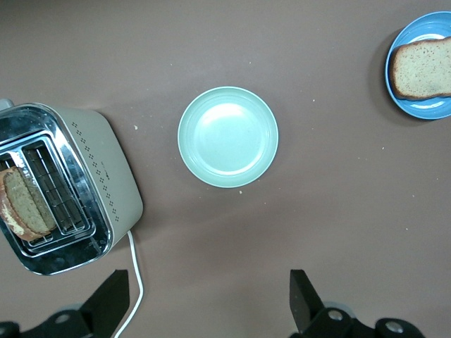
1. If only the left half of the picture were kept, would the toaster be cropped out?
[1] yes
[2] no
[2]
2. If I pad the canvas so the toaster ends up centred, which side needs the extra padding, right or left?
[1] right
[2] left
[2]
